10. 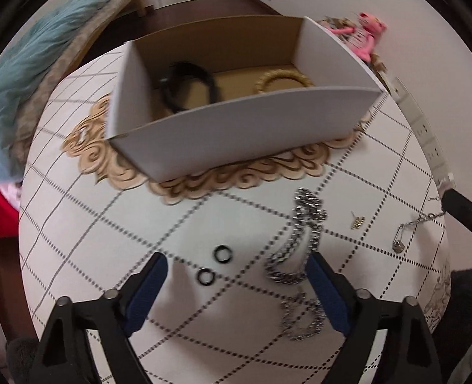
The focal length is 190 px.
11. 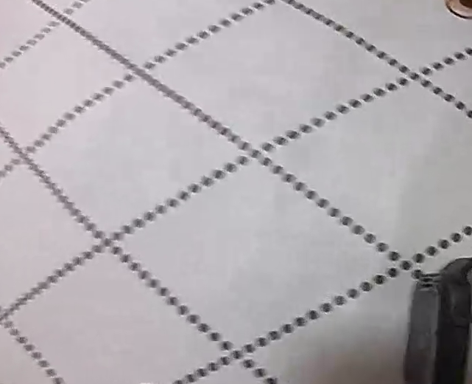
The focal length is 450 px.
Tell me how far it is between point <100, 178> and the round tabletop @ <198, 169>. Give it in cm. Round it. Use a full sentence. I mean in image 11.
The distance of point <100, 178> from the round tabletop @ <198, 169> is about 4 cm.
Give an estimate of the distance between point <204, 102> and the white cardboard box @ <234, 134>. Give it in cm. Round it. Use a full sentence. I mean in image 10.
Measured point to point, point <204, 102> and the white cardboard box @ <234, 134> are 8 cm apart.
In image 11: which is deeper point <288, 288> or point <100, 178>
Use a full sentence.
Seen from the camera, of point <288, 288> and point <100, 178> the further one is point <100, 178>.
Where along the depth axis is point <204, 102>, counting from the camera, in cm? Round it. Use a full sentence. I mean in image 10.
Point <204, 102> has a depth from the camera of 17 cm.
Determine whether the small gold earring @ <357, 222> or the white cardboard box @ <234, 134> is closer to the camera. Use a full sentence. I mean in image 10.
From the camera's viewpoint, the closer of the small gold earring @ <357, 222> and the white cardboard box @ <234, 134> is the white cardboard box.
